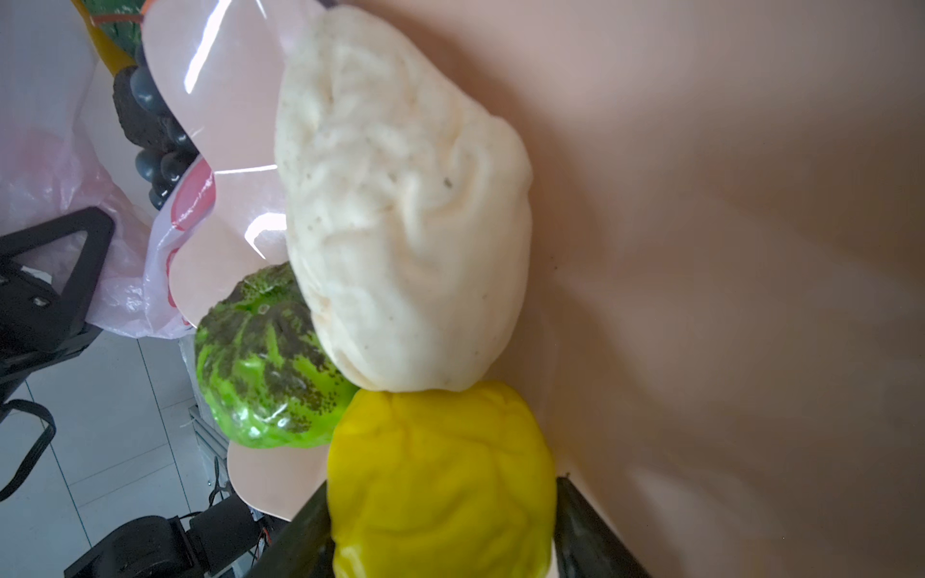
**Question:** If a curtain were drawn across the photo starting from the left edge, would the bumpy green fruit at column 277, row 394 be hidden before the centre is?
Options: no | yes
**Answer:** yes

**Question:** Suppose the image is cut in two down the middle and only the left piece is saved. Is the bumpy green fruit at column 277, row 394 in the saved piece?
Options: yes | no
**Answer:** yes

